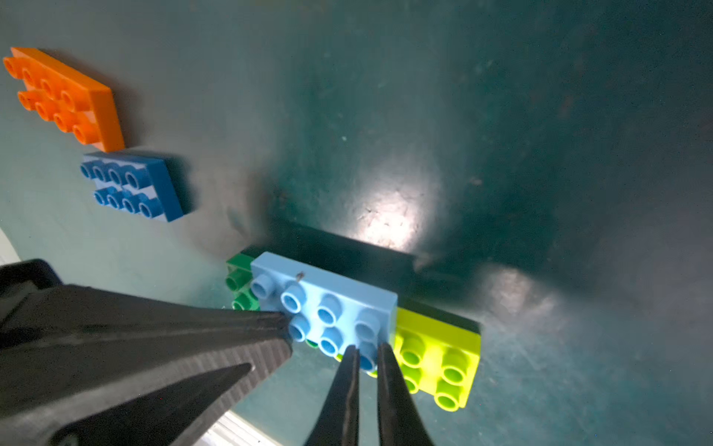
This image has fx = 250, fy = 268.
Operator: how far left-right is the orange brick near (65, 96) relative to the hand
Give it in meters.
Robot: 0.156m left
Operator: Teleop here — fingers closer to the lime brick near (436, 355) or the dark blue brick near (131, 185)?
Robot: The lime brick
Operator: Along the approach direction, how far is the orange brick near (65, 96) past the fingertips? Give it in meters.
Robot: 0.082m
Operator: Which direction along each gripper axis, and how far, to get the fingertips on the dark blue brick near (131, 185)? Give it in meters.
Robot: 0.121m left, 0.045m up and 0.063m forward
